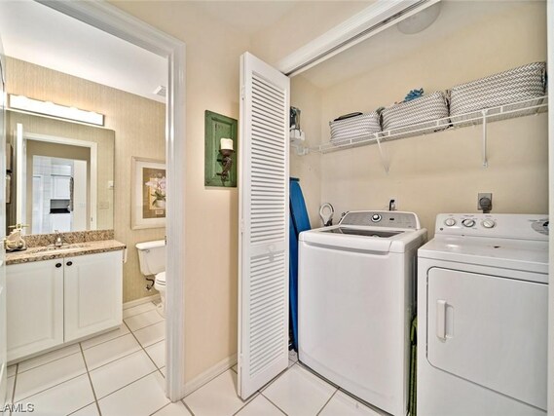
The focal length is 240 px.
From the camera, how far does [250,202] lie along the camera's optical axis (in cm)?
149

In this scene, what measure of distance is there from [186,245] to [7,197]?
6.00 feet

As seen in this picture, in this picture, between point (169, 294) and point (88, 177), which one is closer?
point (169, 294)

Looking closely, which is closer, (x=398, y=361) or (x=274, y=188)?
(x=398, y=361)

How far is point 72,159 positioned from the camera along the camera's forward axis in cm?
245

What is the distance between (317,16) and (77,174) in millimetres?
2682

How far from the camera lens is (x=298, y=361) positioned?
5.99 feet

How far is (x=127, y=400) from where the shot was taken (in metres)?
1.48

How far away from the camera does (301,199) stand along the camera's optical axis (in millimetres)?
2091

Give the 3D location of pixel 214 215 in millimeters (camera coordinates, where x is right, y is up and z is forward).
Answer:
(-439, -55, 1665)

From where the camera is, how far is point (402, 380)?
1.27 m

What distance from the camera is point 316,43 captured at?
1.50 m

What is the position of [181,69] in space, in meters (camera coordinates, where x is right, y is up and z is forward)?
(-0.59, 0.85, 1.46)

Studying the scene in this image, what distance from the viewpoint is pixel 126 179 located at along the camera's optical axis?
276 cm

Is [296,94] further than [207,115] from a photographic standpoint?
Yes

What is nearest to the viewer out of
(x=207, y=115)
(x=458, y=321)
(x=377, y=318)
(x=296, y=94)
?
(x=458, y=321)

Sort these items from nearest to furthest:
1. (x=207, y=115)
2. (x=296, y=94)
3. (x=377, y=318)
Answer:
(x=377, y=318), (x=207, y=115), (x=296, y=94)

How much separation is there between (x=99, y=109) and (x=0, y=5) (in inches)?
43.3

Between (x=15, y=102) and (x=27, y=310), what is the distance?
1.76 m

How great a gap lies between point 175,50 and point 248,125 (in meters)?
0.63

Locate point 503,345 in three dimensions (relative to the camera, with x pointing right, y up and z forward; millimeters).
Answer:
(975, -590, 996)

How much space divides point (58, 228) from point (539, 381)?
355 cm

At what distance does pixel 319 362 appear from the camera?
162 centimetres
